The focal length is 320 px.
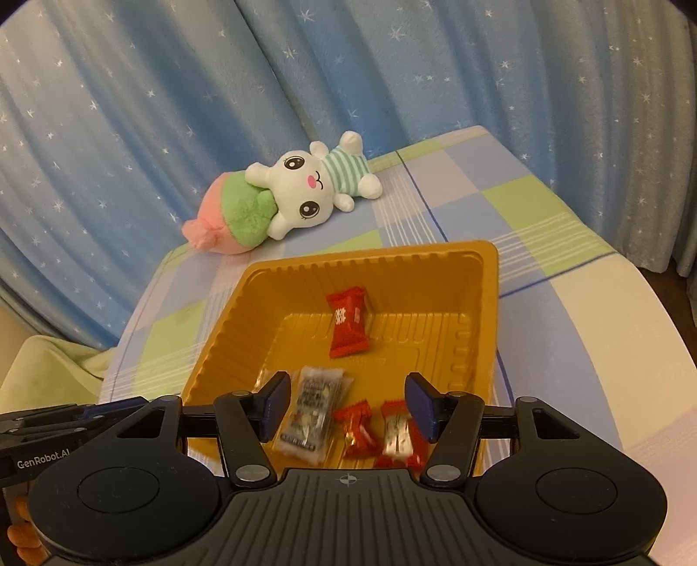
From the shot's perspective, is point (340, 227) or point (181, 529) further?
point (340, 227)

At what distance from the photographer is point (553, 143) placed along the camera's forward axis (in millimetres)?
635

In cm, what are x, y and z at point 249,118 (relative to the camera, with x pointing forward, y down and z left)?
(52.8, -34.8, 18.6)

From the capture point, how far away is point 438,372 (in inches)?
10.38

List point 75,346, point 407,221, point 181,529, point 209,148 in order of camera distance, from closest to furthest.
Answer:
point 181,529 → point 407,221 → point 209,148 → point 75,346

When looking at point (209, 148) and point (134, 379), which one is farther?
point (209, 148)

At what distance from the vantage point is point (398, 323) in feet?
1.03

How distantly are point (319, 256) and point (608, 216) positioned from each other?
2.777 ft

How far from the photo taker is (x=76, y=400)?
37.53 inches

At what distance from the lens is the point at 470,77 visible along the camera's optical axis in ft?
1.71

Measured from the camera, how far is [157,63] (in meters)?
0.47

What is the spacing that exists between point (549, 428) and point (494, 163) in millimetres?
457

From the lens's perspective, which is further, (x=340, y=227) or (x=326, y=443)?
(x=340, y=227)

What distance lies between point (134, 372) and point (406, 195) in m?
0.54

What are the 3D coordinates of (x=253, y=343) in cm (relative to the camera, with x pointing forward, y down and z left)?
(35.1, 4.7, 10.5)

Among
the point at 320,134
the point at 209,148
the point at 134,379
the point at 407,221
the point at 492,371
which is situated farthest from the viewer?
the point at 209,148

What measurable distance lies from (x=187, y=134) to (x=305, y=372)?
627 millimetres

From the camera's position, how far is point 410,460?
7.92 inches

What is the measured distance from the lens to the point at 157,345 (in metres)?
0.49

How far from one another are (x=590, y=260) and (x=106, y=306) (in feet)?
4.47

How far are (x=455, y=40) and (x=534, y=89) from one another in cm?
23.8

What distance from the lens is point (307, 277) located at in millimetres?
335

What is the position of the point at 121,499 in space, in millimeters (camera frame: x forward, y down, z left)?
(40, 36, 41)
